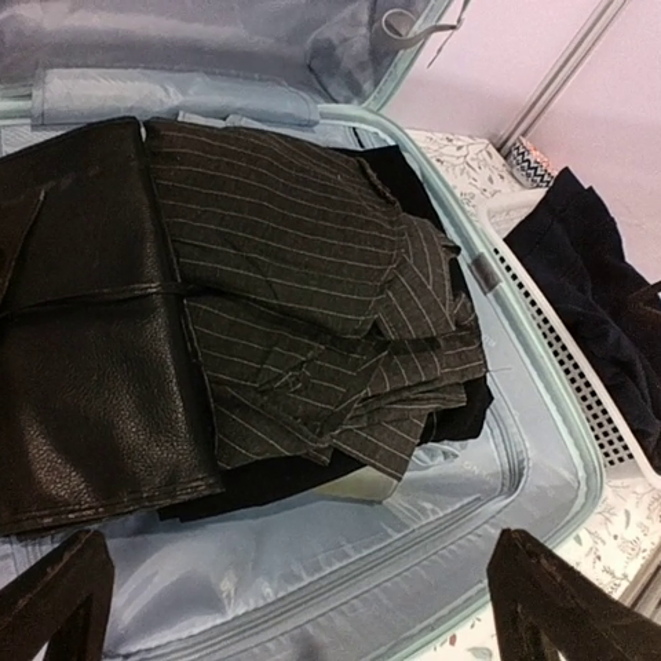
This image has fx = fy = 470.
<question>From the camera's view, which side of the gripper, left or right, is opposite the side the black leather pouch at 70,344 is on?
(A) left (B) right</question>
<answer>B</answer>
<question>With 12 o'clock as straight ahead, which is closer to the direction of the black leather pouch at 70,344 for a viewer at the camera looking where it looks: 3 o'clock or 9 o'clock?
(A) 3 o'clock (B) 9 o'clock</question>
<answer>B</answer>
